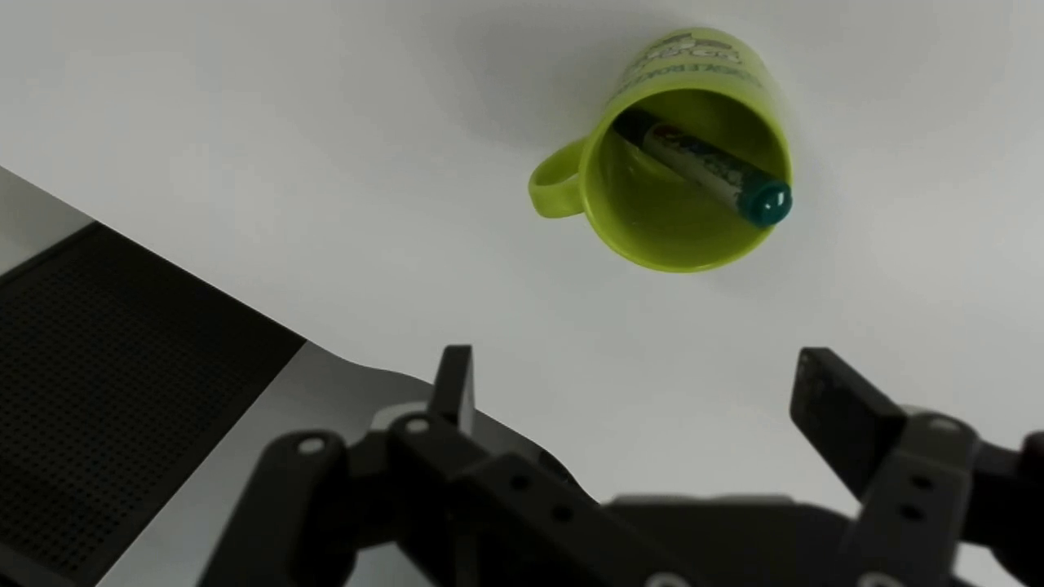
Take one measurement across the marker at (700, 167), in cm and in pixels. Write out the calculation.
Physical size: about 1.7 cm
Edge pixels: (693, 182), (712, 145)
Apparent size = sqrt((712 - 693)^2 + (182 - 145)^2) = 42 px
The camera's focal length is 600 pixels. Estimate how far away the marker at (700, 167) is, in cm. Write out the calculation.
Depth = focal length * physical size / apparent size = 600 * 1.7 / 42 = 24.3 cm
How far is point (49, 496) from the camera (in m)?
0.663
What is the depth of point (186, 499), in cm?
74.5
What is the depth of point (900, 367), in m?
0.376
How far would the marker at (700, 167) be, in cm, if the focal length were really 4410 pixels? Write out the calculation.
Depth = focal length * physical size / apparent size = 4410 * 1.7 / 42 = 178.5 cm
